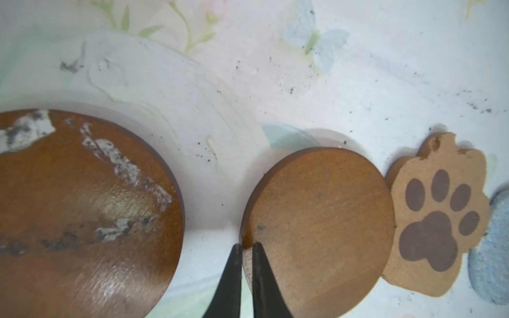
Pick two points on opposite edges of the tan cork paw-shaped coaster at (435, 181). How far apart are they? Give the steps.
True size ~ 12.8 cm
Opposite edges: (435, 296), (439, 133)
Size in pixels = sqrt((439 - 435)**2 + (296 - 133)**2) = 163 px
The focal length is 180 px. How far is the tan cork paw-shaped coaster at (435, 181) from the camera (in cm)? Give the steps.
Depth = focal length * true size / size in pixels = 180 * 12.8 / 163 = 14.1 cm
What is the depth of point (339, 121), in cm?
12.2
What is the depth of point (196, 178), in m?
0.102
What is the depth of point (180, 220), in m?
0.091
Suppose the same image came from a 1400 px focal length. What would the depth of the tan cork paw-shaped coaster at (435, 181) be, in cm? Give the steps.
Depth = focal length * true size / size in pixels = 1400 * 12.8 / 163 = 109.9 cm
